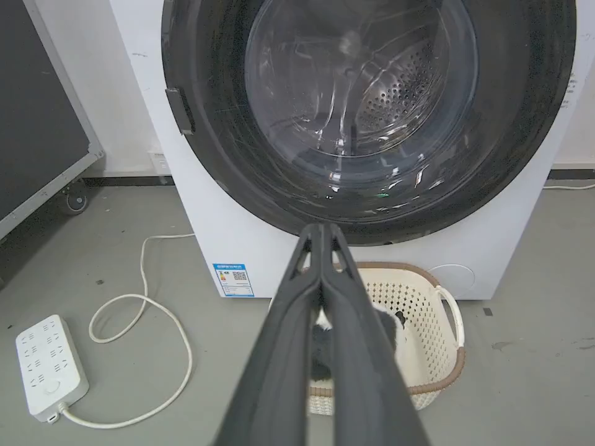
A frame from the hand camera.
Find a door and give the pixel.
=> (518,149)
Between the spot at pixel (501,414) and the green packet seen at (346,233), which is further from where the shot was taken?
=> I don't see any green packet in this image.
Need depth of the spot at pixel (157,324) from the camera. No need to be exact.
=> 0.73m
what is distance of the spot at pixel (61,182) to the camera
No need to be exact.
=> 1.03m
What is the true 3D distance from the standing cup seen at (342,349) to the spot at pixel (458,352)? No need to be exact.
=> The camera can't see the standing cup from here.
